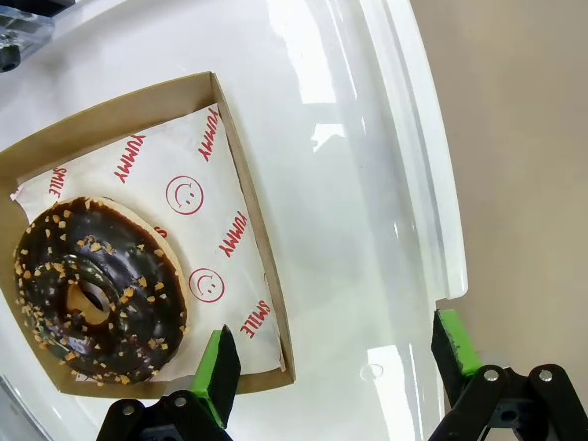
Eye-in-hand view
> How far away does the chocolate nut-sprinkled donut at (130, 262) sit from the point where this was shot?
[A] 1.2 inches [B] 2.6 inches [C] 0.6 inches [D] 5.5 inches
[D]
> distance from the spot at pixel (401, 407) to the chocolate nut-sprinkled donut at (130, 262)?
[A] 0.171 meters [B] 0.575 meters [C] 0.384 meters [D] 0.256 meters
[A]
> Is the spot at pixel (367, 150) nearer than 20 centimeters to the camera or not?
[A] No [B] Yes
[B]
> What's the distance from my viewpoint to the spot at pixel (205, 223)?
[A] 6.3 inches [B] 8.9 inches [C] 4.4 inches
[A]
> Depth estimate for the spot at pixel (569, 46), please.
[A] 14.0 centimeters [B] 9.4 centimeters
[A]
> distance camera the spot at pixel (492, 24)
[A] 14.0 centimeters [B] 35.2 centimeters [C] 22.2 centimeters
[A]
